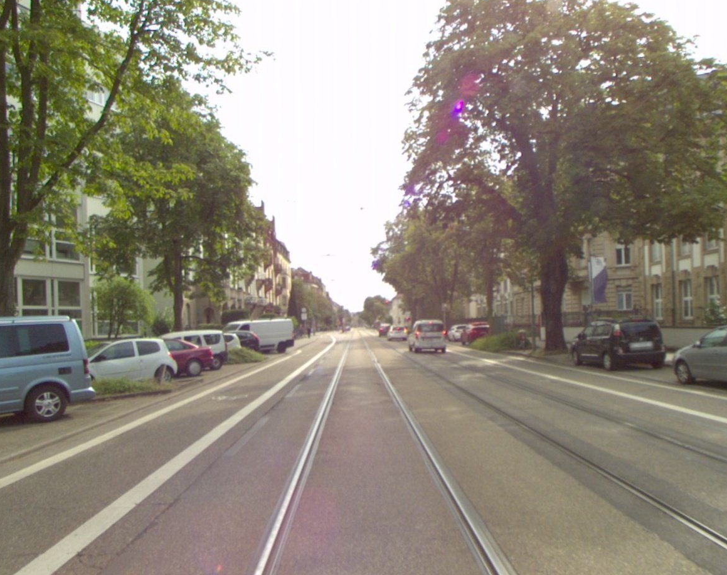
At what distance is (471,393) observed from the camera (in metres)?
13.2

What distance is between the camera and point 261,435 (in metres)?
8.68

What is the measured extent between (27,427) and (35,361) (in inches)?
56.3

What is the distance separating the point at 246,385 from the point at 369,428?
8.63 m

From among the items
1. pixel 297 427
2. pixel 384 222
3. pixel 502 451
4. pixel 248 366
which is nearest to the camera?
pixel 502 451

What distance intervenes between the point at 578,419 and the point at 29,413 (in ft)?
31.1

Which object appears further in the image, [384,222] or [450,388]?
[384,222]

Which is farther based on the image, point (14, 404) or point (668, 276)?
point (668, 276)

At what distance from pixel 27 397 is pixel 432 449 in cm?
730

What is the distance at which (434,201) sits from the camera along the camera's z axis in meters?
30.3

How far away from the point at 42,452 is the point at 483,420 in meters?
6.88

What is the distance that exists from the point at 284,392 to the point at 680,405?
888 cm

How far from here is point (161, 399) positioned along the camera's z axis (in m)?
13.8

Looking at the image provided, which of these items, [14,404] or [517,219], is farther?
[517,219]

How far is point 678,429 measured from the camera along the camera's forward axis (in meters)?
8.44

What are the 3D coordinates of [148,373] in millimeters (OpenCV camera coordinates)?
(-6373, 2538, 16336)

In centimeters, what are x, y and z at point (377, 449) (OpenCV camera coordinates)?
(15, 217, 752)

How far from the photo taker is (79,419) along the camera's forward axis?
11.0 metres

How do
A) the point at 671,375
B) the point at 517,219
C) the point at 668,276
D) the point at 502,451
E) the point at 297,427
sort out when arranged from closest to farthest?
1. the point at 502,451
2. the point at 297,427
3. the point at 671,375
4. the point at 517,219
5. the point at 668,276

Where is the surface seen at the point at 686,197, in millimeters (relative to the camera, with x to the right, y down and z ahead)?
(11266, -3093, 20930)

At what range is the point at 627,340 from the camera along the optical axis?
17.5 meters

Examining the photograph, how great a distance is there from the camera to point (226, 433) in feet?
29.9

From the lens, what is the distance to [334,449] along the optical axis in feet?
24.7
